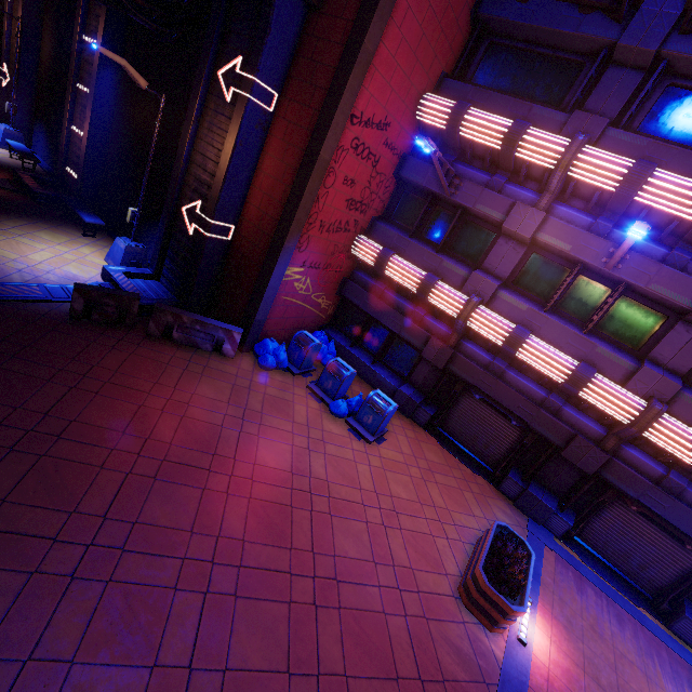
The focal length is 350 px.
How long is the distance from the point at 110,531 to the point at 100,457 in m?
1.47

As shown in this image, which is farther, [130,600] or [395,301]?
[395,301]

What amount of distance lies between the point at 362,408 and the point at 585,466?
640cm

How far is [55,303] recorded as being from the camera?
9.22 metres

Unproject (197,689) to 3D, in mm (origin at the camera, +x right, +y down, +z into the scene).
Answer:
(-1831, 4228, 4262)

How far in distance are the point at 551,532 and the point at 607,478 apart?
236cm

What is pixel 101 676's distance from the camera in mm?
4000

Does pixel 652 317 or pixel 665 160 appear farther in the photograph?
pixel 652 317

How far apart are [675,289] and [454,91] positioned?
8331 millimetres

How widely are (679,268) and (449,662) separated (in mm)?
10047

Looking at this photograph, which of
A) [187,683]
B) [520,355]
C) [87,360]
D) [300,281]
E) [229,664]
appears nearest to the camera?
[187,683]

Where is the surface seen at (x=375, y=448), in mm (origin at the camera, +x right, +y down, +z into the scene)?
(869, 2988, 10117)

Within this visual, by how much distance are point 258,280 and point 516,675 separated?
1062cm

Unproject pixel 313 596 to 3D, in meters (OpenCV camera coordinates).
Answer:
(-0.55, 4.20, 5.81)

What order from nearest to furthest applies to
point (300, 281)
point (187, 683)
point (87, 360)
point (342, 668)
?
point (187, 683) < point (342, 668) < point (87, 360) < point (300, 281)

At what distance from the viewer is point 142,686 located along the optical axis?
13.4 ft

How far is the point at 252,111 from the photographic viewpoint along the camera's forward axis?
367 inches

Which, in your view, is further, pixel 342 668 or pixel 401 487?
pixel 401 487

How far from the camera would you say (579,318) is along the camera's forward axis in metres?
10.1

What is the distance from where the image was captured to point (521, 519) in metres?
10.4

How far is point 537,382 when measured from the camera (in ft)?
34.9

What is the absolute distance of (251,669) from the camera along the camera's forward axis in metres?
4.65

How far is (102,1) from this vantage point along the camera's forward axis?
9.14 metres
